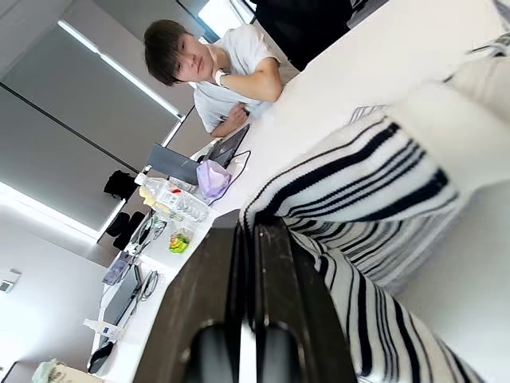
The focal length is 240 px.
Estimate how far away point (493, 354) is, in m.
0.143
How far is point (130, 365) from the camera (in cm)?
57.8
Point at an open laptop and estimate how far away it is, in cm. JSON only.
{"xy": [177, 163], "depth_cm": 89.9}
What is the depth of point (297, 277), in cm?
6.0
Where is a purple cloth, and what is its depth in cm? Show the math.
Location: (212, 177)
Endpoints: (200, 192), (221, 166)
Size in the image = sqrt((221 - 200)^2 + (192 - 166)^2) = 33 px
True size: about 10.9 cm
Distance from the camera = focal length * true size / size in the image = 240 * 10.9 / 33 = 79.3 cm
